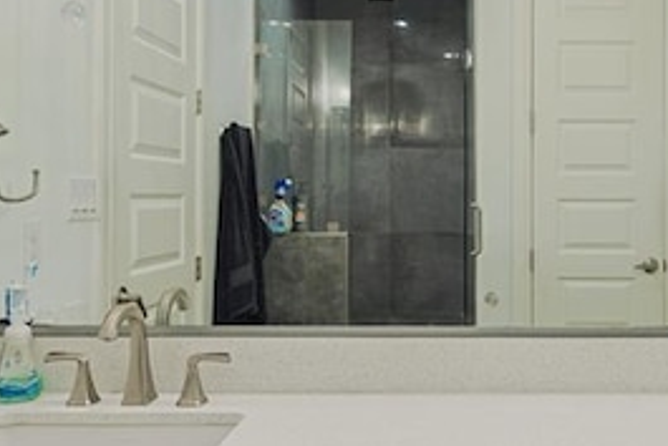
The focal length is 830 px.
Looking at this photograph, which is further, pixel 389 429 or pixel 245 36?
pixel 245 36

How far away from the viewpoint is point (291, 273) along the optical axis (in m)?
1.64

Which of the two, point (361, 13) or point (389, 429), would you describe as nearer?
point (389, 429)

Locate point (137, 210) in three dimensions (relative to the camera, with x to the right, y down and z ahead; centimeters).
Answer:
(-36, -3, 171)

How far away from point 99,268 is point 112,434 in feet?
1.09

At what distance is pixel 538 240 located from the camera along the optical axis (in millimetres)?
1569

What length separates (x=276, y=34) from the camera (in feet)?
5.40

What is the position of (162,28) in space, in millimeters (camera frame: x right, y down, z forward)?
(-316, -375, 1688)

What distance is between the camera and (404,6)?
1596 millimetres

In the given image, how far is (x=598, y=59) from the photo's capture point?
1.54 metres

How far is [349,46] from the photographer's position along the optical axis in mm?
1611

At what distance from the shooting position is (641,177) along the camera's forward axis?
4.99ft

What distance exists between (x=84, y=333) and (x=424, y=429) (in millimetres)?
708

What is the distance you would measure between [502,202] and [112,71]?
0.79 metres

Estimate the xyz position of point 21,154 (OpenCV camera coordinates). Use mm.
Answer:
(-570, -132, 1721)

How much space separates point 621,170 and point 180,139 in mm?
854

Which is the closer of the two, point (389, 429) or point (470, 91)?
point (389, 429)

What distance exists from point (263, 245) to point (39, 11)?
2.01 ft

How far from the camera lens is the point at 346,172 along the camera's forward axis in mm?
1610

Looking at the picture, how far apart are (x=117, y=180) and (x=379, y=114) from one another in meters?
0.52

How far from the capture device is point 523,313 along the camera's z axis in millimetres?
1562
